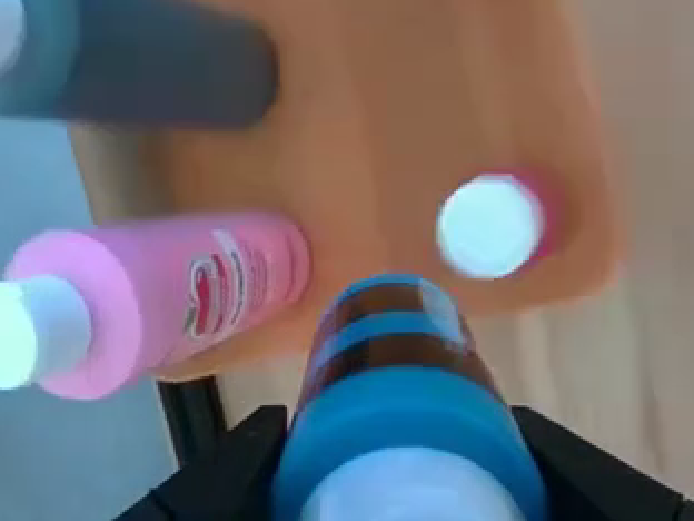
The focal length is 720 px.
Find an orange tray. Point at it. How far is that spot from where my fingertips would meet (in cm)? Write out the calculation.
Where the fingertips would meet: at (389, 438), depth ~ 11.0 cm
Orange tray: at (437, 94), depth ~ 28.8 cm
Ahead = object depth - fingertip depth = 28.8 - 11.0 = 17.8 cm
Right of the fingertips ~ 3.6 cm
Down from the fingertips ~ -10.6 cm
Straight-line distance = sqrt(ahead**2 + right**2 + down**2) = sqrt(17.8**2 + 3.6**2 + (-10.6)**2) = 21.0 cm
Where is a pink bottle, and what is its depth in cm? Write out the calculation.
Pixel: (116, 297)
Opposite edges: (122, 226), (139, 374)
Size in the image = sqrt((139 - 122)**2 + (374 - 226)**2) = 149 px
Actual size ~ 4.3 cm
Distance from the camera = focal length * actual size / size in the image = 720 * 4.3 / 149 = 20.8 cm
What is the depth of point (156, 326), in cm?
20.2
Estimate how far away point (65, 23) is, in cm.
18.8
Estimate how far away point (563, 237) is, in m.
0.283
